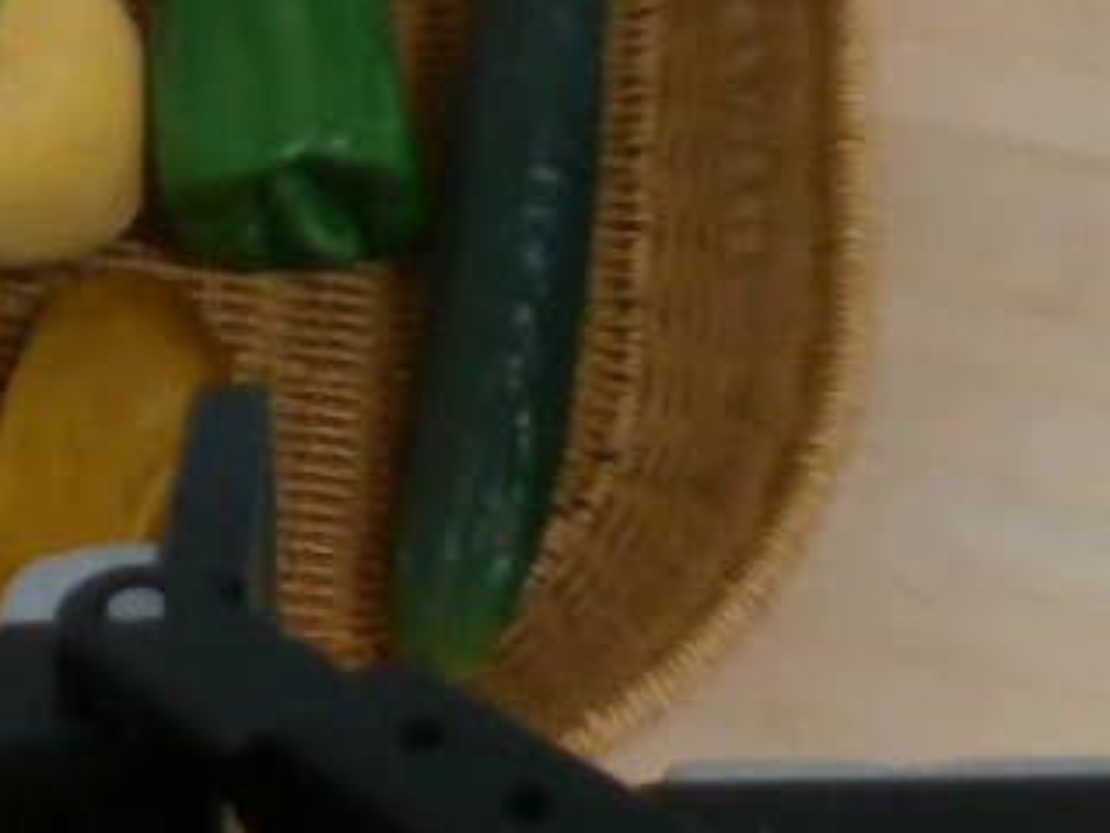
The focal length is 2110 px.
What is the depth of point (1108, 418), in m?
0.532
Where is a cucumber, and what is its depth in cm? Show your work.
Pixel: (519, 57)
Edges: (473, 4), (608, 23)
Size in pixels = √((608 − 473)² + (23 − 4)²) = 136 px
Actual size ≈ 3.4 cm
Depth = focal length × actual size / size in pixels = 2110 × 3.4 / 136 = 52.8 cm
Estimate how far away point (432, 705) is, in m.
0.118
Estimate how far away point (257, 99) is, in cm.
50.0
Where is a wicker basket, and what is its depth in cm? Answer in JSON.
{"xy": [772, 92], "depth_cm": 53.4}
